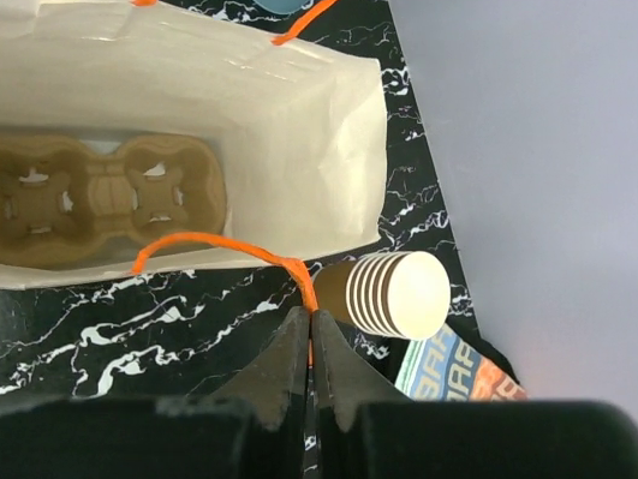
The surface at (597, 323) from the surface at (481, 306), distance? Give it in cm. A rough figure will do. 18 cm
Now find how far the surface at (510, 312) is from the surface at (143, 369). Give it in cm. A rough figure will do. 53 cm
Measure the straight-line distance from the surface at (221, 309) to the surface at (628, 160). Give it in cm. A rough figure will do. 47 cm
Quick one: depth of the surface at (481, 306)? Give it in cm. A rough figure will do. 75 cm
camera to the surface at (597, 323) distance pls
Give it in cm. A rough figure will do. 61 cm
